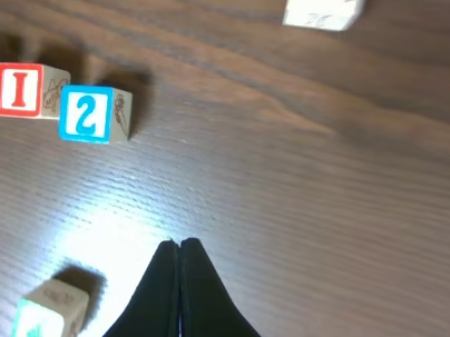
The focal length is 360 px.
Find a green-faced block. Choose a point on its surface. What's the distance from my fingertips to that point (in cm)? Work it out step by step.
Where the fingertips would meet: pixel (174, 267), depth ~ 9.5 cm
Green-faced block: pixel (50, 309), depth ~ 19.8 cm
Forward = object depth - fingertip depth = 19.8 - 9.5 = 10.3 cm
Right of the fingertips ~ -6.8 cm
Down from the fingertips ~ 6.2 cm
Total distance = sqrt(forward**2 + right**2 + down**2) = sqrt(10.3**2 + (-6.8)**2 + 6.2**2) = 13.8 cm
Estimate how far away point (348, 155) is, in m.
0.189
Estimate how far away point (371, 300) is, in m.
0.187
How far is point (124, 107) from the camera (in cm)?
20.3
